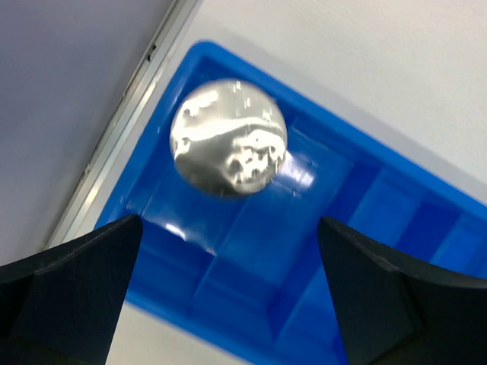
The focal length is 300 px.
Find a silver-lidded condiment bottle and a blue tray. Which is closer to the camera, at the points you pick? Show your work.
Silver-lidded condiment bottle: pixel (229, 137), depth ≈ 13.9 cm
Blue tray: pixel (251, 305), depth ≈ 30.4 cm
Depths: 13.9 < 30.4
Closer to the camera: silver-lidded condiment bottle
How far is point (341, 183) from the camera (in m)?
0.294
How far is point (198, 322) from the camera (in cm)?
23.4
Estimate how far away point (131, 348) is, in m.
0.320
